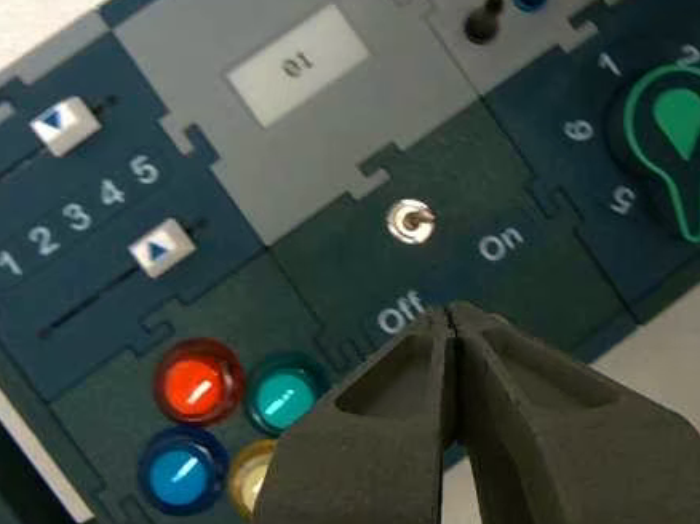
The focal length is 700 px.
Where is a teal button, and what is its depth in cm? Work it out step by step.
Location: (285, 393)
Opposite edges: (259, 417), (307, 377)
Span in the image = √((307 - 259)² + (417 - 377)²) = 62 px
Actual span ≈ 2.3 cm
Depth = focal length · actual span / span in the image = 700 · 2.3 / 62 = 26.0 cm
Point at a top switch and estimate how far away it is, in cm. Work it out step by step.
Location: (64, 125)
Opposite edges: (42, 141), (90, 109)
Span in the image = √((90 - 42)² + (141 - 109)²) = 58 px
Actual span ≈ 2.0 cm
Depth = focal length · actual span / span in the image = 700 · 2.0 / 58 = 24.1 cm
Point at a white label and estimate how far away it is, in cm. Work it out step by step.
Location: (290, 69)
Opposite edges: (244, 101), (351, 28)
Span in the image = √((351 - 244)² + (101 - 28)²) = 130 px
Actual span ≈ 4.9 cm
Depth = focal length · actual span / span in the image = 700 · 4.9 / 130 = 26.4 cm
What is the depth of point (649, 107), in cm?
25.1
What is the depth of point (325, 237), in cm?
26.4
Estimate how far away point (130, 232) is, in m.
0.258
